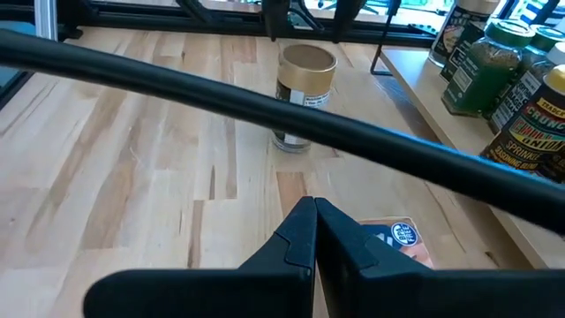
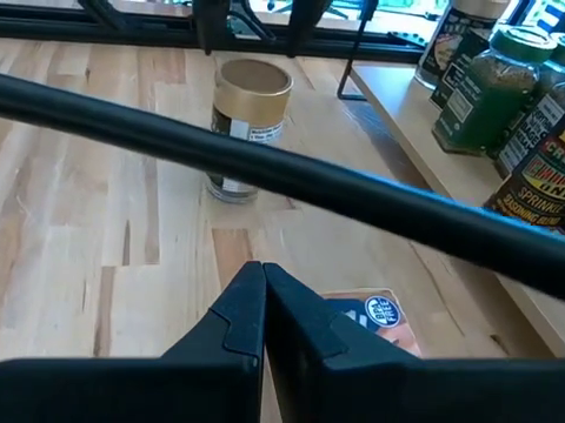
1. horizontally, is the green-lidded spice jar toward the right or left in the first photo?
right
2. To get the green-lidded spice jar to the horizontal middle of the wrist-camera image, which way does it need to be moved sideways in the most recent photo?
left
